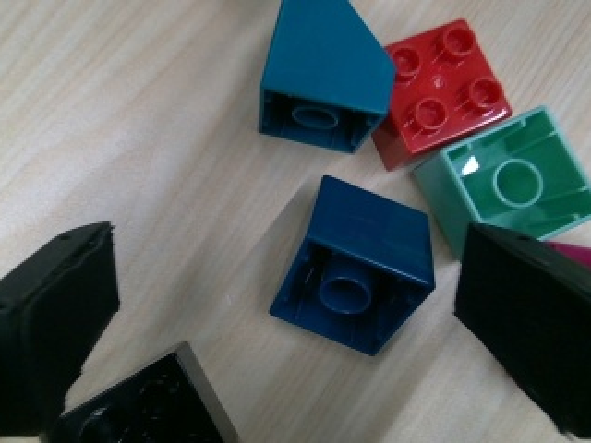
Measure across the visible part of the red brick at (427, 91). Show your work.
Real span ≈ 3.0 cm
Edge pixels: (403, 40), (450, 140)
Span in pixels = sqrt((450 - 403)^2 + (140 - 40)^2) = 110 px
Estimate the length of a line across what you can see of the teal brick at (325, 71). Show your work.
Real span ≈ 3.1 cm
Edge pixels: (268, 58), (392, 87)
Span in pixels = sqrt((392 - 268)^2 + (87 - 58)^2) = 127 px
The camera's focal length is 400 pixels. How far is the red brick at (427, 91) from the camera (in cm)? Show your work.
Distance from the camera = focal length * real span / span in pixels = 400 * 3.0 / 110 = 10.9 cm
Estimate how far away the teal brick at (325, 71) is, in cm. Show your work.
Distance from the camera = focal length * real span / span in pixels = 400 * 3.1 / 127 = 9.8 cm
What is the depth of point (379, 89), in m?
0.098
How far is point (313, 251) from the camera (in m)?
0.102
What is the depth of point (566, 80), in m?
0.131
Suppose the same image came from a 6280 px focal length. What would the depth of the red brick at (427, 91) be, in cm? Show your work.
Distance from the camera = focal length * real span / span in pixels = 6280 * 3.0 / 110 = 171.3 cm
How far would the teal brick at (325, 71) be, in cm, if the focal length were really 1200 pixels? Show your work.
Distance from the camera = focal length * real span / span in pixels = 1200 * 3.1 / 127 = 29.3 cm
